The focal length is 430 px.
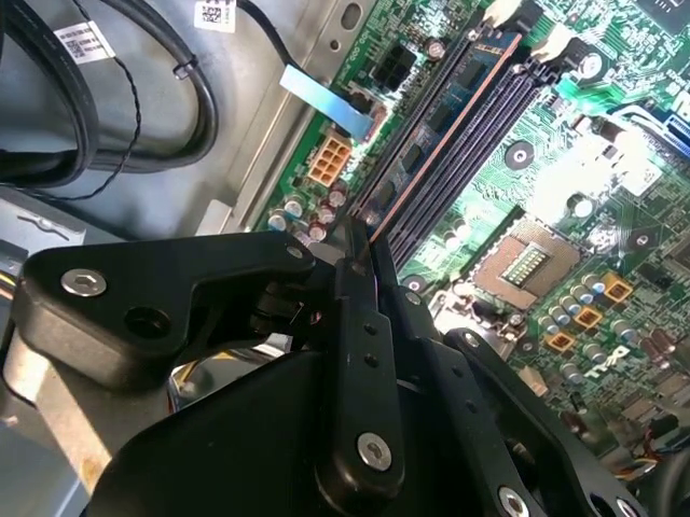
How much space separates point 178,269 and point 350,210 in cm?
10.5

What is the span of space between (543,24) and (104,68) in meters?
0.17

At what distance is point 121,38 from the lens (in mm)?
164

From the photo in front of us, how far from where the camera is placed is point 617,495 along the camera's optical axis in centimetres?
8.0

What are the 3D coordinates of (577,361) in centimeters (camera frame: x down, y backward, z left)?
(5.7, -23.1, -12.7)

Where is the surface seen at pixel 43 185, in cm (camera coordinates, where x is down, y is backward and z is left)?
(-2.8, -16.6, 11.9)

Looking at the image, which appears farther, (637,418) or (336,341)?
(637,418)

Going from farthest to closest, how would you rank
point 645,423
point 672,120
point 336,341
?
point 645,423, point 672,120, point 336,341

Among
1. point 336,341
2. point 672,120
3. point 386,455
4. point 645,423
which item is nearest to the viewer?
point 386,455

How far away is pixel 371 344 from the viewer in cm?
8.7

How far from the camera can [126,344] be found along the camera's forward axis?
63 millimetres

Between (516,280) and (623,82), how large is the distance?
0.09 m

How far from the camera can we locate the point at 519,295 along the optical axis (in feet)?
0.68

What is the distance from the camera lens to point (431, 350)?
9.6cm

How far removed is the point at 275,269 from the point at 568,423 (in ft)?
0.74

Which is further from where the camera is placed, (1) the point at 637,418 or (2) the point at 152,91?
(1) the point at 637,418

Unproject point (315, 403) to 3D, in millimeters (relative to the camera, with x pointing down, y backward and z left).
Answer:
(26, -77, 5)

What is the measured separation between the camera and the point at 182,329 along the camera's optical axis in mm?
71

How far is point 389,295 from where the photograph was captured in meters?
0.13

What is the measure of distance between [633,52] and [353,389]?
0.544 feet

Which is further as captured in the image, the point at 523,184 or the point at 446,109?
the point at 523,184

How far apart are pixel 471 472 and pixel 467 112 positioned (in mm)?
132

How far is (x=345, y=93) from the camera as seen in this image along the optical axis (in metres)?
0.16
